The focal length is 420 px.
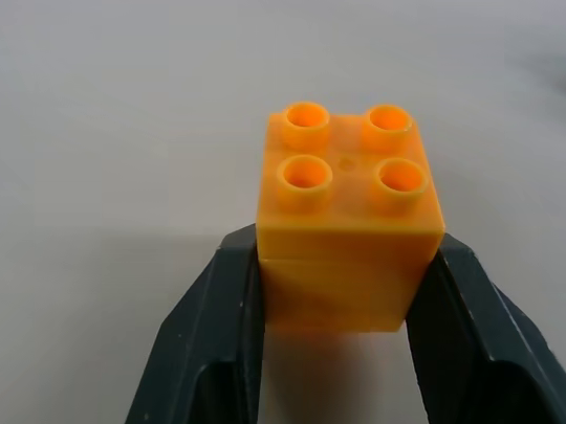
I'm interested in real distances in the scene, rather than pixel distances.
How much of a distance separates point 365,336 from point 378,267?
24 millimetres

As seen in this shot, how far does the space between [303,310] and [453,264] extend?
0.032 m

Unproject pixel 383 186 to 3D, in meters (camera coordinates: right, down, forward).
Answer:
(0.017, -0.004, 0.070)

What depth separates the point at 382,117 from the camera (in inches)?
3.38

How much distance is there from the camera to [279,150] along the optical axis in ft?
0.271

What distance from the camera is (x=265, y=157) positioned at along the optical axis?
0.266 feet

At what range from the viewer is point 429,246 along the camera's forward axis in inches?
2.79

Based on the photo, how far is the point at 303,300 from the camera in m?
0.084

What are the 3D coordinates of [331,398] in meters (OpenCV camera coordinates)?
(0.010, 0.039, 0.085)

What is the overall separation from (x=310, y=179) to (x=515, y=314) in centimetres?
4.1

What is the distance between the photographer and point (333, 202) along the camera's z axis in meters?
0.073

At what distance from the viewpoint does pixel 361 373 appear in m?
0.088

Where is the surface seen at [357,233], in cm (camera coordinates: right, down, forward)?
(1.3, 0.4, 7.0)

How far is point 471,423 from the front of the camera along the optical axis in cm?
6.3

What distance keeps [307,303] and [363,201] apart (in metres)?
0.025

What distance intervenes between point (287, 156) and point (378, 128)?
0.062 ft

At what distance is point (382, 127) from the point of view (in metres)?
0.086
